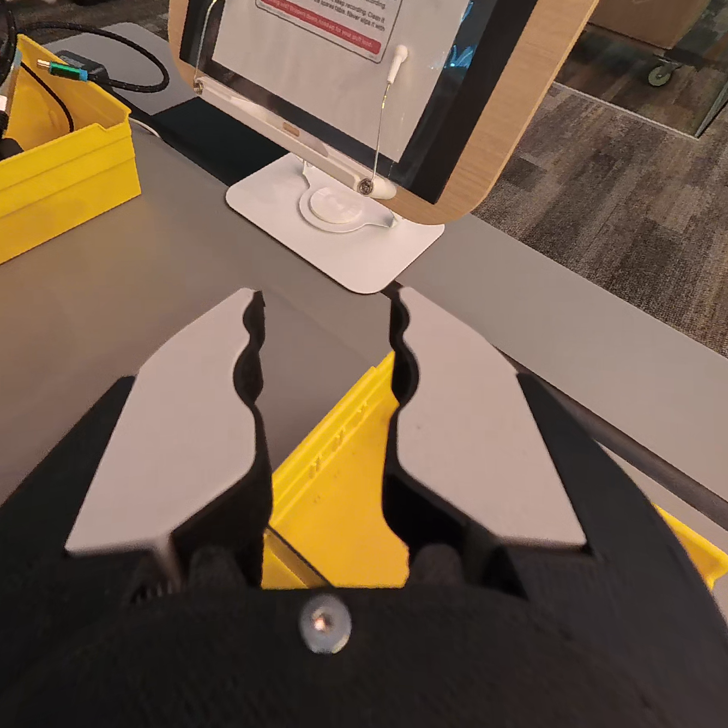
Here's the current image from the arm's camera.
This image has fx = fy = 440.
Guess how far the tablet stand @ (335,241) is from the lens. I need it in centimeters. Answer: 47.2cm
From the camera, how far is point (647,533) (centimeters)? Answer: 7.0cm
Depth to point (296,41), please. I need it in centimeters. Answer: 31.1cm
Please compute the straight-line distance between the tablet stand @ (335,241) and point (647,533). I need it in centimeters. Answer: 43.9cm
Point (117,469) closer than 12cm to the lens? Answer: yes
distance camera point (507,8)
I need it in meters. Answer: 0.243m
